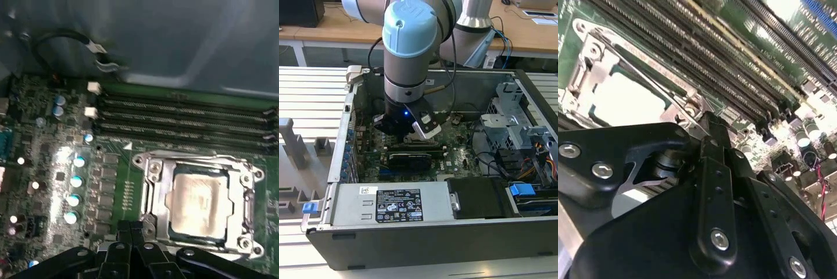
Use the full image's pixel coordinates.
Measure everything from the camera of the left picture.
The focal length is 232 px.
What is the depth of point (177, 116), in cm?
18.3
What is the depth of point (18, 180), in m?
0.178
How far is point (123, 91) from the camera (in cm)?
19.1
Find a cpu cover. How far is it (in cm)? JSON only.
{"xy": [157, 195], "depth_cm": 17.1}
